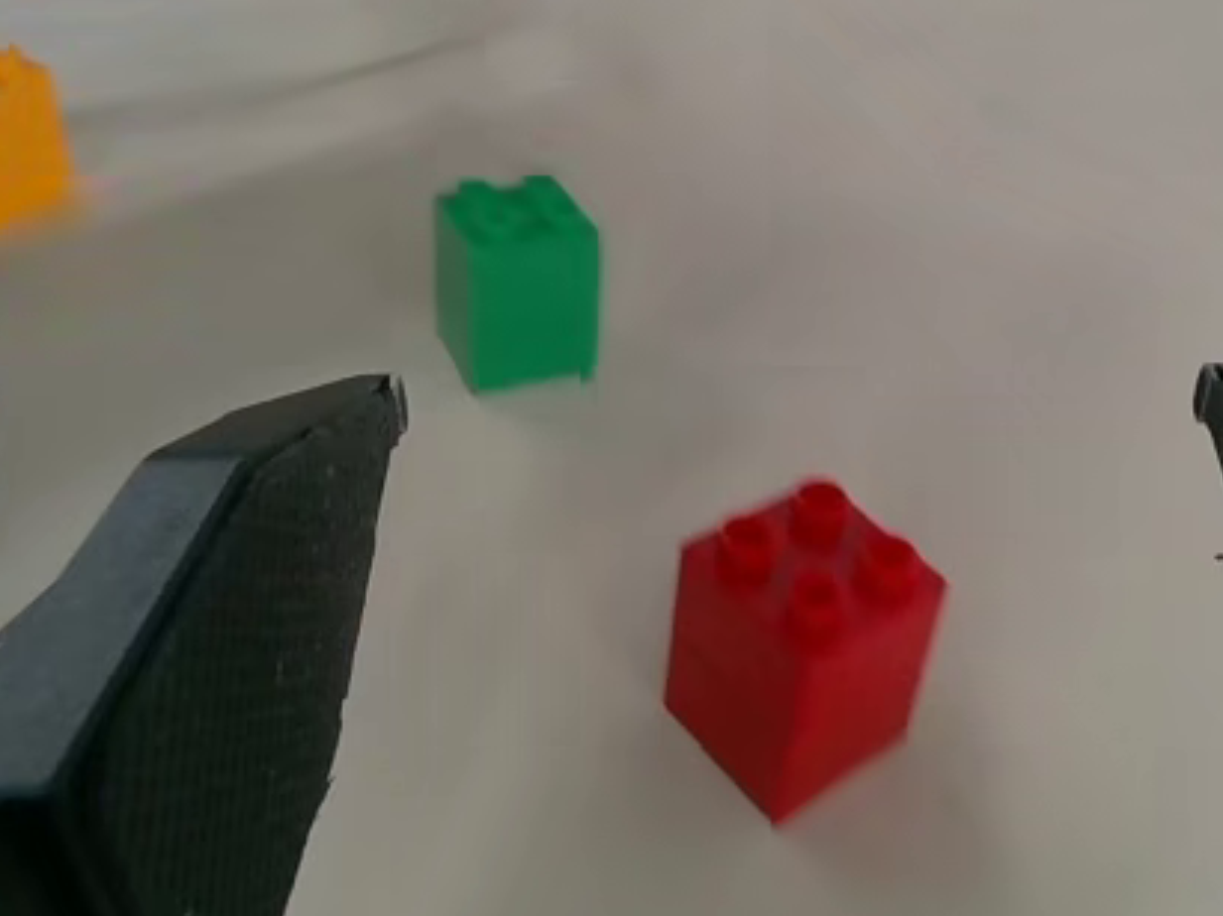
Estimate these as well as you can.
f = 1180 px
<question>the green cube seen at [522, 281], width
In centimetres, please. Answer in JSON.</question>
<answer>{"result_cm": 4.1}</answer>
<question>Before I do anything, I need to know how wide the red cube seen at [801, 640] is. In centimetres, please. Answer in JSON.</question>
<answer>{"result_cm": 4.9}</answer>
